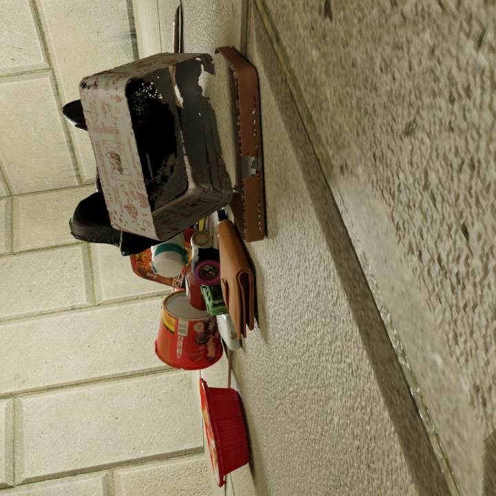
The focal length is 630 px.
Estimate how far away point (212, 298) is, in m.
0.991
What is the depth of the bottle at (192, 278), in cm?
111.0
